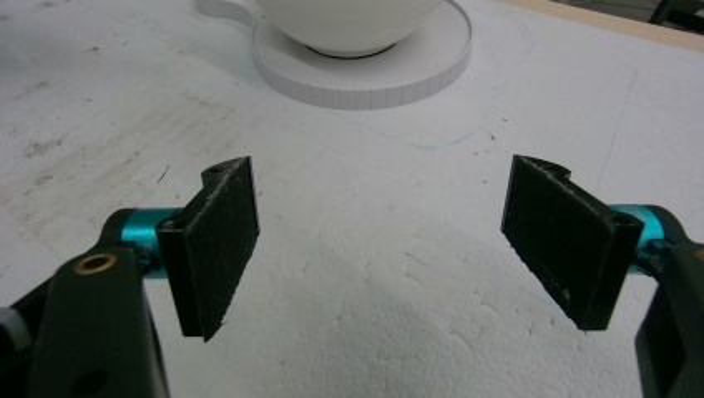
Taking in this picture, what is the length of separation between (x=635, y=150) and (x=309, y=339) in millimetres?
203

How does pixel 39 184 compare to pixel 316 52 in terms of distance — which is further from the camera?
pixel 316 52

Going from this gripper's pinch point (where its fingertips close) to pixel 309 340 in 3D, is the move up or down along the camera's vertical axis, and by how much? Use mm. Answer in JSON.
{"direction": "down", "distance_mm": 50}

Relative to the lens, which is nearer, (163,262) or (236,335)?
(163,262)

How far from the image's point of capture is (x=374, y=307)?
0.151m

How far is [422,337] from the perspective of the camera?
0.469 feet

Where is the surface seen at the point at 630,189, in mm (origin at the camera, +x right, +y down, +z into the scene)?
(143, -4, 184)

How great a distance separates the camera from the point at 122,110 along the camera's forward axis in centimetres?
24.1

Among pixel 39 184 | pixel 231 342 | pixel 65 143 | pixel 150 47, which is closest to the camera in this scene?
pixel 231 342

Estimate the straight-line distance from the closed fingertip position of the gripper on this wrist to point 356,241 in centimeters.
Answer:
6.1

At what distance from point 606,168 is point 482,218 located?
0.080 m

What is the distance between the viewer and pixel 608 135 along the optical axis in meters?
0.210

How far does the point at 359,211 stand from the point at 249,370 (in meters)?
0.086

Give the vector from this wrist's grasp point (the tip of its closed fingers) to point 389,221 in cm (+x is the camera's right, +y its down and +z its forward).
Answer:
(1.0, 0.5, 6.5)

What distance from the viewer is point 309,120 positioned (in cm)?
22.7

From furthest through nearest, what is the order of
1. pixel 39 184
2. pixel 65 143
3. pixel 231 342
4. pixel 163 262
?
pixel 65 143, pixel 39 184, pixel 231 342, pixel 163 262

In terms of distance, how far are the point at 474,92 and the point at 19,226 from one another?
0.272m

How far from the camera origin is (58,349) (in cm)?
5.1

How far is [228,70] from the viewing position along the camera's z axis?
0.265m

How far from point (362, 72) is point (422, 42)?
5.6 cm

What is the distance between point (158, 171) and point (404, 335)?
6.31 inches

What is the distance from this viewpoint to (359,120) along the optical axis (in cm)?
22.5

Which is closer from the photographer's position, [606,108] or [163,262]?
[163,262]

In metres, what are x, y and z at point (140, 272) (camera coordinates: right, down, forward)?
(-0.039, 0.014, 0.067)

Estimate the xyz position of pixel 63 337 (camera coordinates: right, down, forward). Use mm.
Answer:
(-42, 20, 52)

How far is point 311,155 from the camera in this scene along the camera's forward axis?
208 mm

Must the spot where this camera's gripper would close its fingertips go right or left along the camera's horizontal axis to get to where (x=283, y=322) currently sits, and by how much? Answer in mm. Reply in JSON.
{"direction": "left", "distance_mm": 37}
